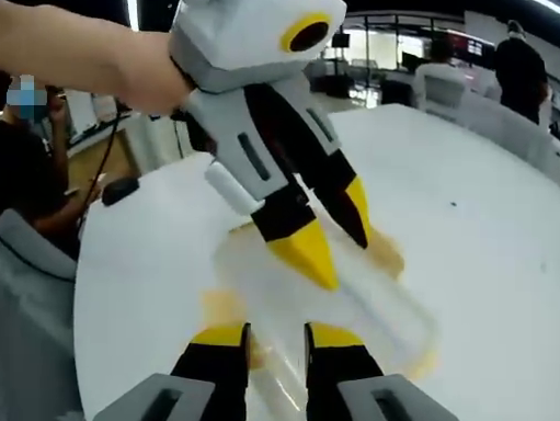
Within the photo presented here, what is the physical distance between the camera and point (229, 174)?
4.08 inches

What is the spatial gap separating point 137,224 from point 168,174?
0.556 feet

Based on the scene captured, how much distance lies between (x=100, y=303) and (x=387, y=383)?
0.322m

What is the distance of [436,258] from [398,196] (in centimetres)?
12.8

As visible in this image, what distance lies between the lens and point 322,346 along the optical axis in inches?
3.19

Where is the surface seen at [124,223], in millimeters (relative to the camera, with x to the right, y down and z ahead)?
(-278, 19, 348)

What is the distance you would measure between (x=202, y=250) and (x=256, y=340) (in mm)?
142

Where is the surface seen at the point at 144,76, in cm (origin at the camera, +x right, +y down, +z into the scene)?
(-7.5, -7.7, 9.8)

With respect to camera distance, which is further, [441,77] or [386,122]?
[441,77]

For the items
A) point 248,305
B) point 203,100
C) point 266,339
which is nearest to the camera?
point 203,100

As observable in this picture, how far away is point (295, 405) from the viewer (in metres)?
0.136

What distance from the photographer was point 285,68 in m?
0.114

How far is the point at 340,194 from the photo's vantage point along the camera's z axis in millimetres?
147

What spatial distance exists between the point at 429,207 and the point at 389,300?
0.612 feet

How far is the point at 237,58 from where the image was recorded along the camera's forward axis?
0.083m

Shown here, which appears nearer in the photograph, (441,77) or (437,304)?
(437,304)

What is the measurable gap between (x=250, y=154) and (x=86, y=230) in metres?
0.447

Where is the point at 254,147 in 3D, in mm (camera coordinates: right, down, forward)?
(-12, -30, 109)

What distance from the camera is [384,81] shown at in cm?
371.3

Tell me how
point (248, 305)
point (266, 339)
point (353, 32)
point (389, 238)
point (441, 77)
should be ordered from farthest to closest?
point (353, 32) → point (441, 77) → point (389, 238) → point (248, 305) → point (266, 339)

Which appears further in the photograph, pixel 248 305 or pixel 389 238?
pixel 389 238

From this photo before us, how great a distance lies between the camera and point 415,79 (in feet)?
5.371

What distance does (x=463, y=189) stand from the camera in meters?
0.339
